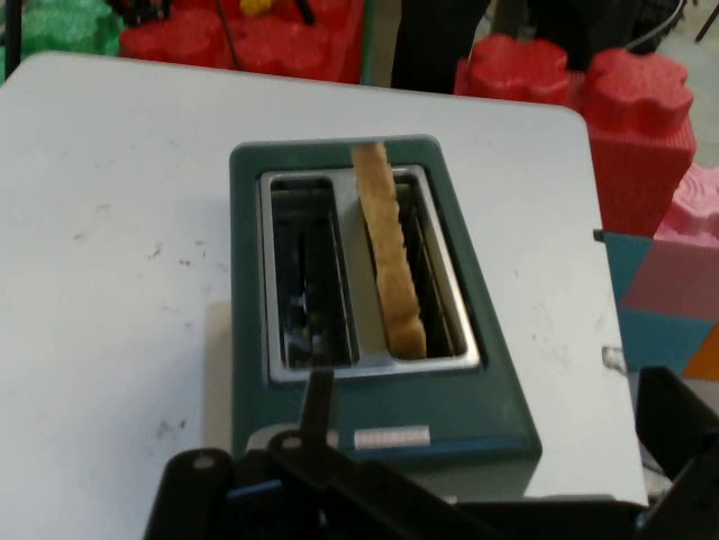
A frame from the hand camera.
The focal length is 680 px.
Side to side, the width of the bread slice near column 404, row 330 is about 13 mm.
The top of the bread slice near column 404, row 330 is 227 mm above the table.
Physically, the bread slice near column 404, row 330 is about 98 mm in length.
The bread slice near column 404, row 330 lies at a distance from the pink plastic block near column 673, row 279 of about 860 mm.
